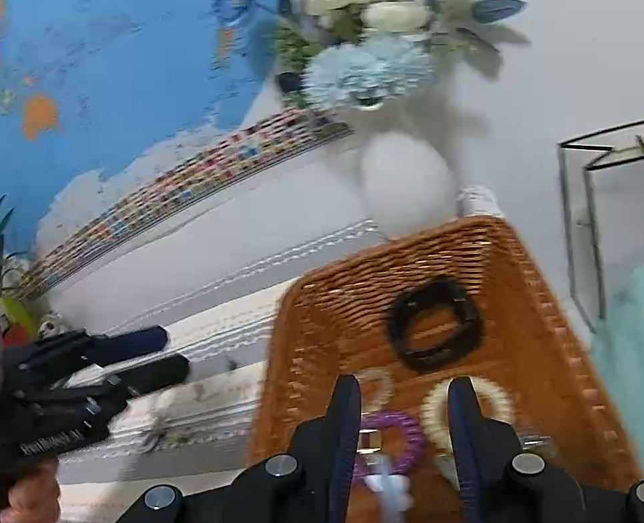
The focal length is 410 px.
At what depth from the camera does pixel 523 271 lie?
238mm

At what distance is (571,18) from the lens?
346 millimetres

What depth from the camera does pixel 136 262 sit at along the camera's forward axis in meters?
0.619

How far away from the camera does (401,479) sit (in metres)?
0.199

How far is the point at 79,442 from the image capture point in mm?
161

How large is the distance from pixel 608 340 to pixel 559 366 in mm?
74

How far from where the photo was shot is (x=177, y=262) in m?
0.607

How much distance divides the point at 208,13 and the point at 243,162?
0.198 m

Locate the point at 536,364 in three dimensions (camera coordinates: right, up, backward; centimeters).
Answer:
(12.2, -6.0, -20.7)

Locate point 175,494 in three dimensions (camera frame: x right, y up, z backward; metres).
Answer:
(-0.033, -0.046, -0.071)

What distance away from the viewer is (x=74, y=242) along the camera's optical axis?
61.8 cm

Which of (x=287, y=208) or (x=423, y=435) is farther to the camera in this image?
(x=287, y=208)

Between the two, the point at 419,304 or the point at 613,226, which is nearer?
the point at 419,304

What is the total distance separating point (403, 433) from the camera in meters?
0.228

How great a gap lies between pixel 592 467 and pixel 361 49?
33.6 centimetres

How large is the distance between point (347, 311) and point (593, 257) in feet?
0.955

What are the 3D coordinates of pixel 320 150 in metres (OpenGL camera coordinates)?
(-0.005, 0.135, -0.490)

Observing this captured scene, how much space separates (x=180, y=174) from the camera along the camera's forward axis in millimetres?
529

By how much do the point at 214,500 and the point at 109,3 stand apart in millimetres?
574

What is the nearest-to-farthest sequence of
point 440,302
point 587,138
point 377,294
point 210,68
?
point 440,302 < point 377,294 < point 587,138 < point 210,68

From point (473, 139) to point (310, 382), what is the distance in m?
0.342

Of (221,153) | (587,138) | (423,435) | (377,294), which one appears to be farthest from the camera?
(221,153)

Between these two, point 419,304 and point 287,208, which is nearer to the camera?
point 419,304
